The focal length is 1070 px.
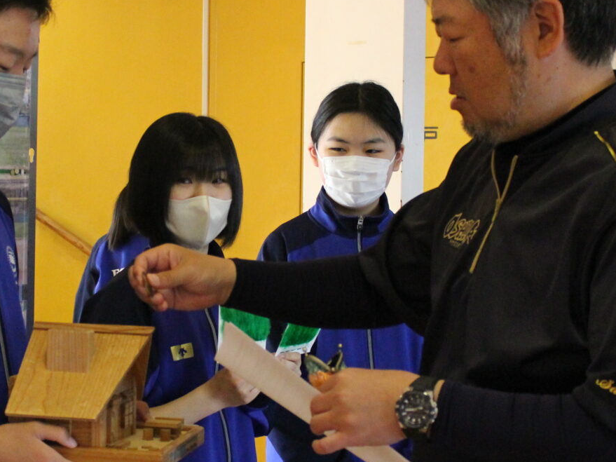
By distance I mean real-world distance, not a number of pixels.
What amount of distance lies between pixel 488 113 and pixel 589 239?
24 centimetres

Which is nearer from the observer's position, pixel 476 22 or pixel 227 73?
pixel 476 22

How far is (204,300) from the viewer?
5.90ft

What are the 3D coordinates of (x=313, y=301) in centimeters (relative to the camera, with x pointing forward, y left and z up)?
(182, -1, -12)

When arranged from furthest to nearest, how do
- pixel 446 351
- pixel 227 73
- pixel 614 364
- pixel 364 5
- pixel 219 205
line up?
pixel 227 73 → pixel 364 5 → pixel 219 205 → pixel 446 351 → pixel 614 364

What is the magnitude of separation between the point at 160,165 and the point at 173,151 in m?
0.04

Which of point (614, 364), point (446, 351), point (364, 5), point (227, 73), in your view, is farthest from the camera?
point (227, 73)

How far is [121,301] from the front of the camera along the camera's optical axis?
6.60 feet

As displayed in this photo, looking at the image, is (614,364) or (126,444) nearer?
(614,364)

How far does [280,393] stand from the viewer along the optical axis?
1490 mm

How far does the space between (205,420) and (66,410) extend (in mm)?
658

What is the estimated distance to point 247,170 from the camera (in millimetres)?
6483

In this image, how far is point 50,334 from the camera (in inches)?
59.6

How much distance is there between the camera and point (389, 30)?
306 cm

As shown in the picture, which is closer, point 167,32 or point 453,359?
point 453,359

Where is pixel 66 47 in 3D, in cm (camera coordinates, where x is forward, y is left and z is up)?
(696, 160, 122)

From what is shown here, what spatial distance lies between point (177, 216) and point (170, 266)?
16.1 inches

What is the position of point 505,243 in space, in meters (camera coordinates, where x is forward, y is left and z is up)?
(1.43, -0.26, -0.02)

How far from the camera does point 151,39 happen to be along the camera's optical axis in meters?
6.69

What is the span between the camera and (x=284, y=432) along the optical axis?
235 cm

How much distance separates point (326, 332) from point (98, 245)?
58cm

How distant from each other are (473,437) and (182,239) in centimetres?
102

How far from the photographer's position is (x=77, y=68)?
693 cm
